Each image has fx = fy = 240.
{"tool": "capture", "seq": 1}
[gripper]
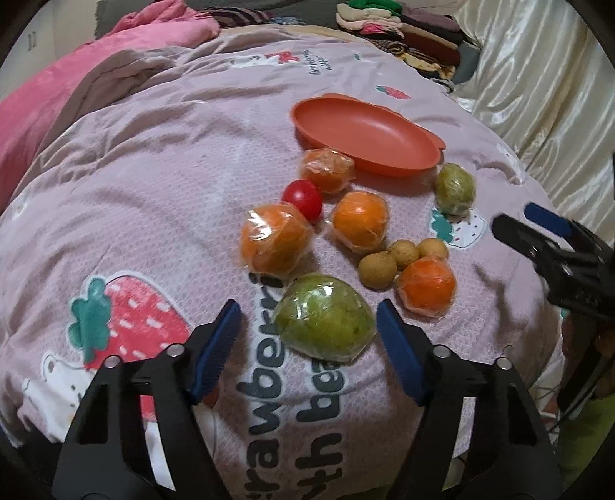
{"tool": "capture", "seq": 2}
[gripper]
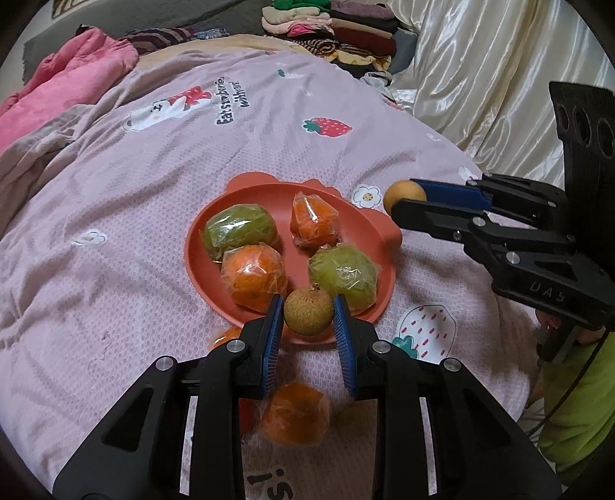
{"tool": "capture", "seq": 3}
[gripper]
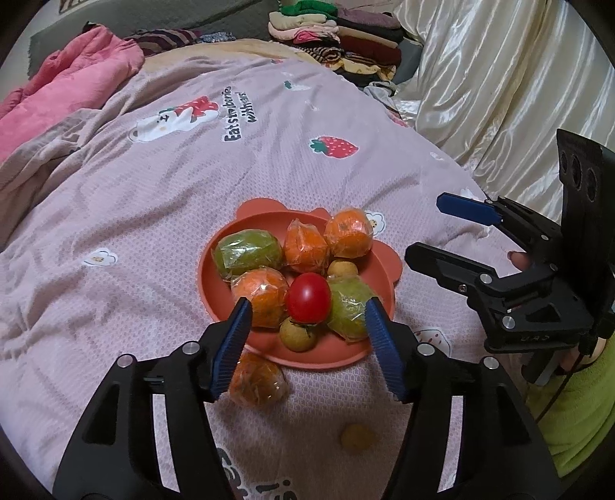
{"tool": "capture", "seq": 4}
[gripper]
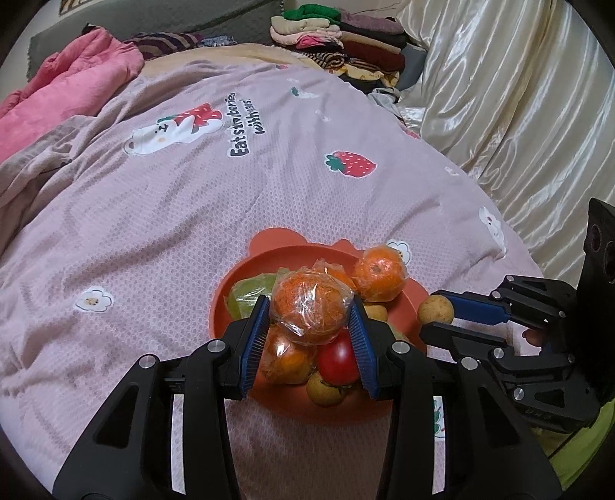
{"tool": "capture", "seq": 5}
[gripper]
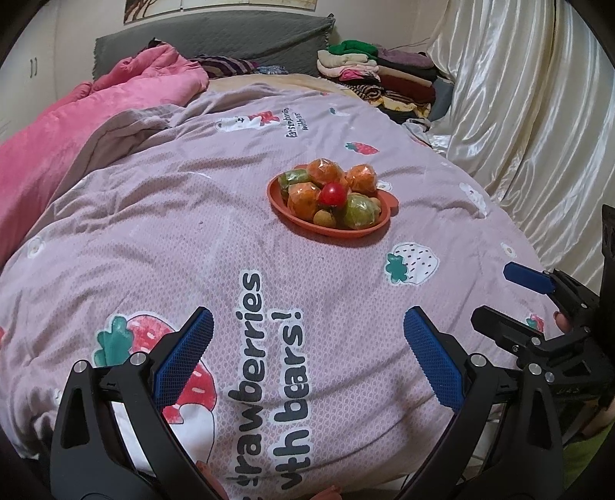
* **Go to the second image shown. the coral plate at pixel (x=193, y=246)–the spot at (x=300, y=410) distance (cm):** 13.0
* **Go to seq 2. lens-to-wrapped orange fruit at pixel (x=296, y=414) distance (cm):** 9.8
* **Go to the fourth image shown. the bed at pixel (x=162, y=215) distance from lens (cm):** 17.8
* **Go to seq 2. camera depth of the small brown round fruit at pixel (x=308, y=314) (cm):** 10.8
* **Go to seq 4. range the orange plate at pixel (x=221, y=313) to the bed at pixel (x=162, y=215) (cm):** 10.4
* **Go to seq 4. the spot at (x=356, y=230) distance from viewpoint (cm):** 22.2
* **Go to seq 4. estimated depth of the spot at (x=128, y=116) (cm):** 28.2
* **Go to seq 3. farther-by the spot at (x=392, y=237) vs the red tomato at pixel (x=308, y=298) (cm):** 9.0
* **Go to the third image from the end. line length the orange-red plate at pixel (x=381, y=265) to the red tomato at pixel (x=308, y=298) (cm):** 8.3
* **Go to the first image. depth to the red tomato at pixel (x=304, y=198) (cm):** 15.1
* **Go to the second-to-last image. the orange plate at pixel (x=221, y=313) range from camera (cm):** 14.6
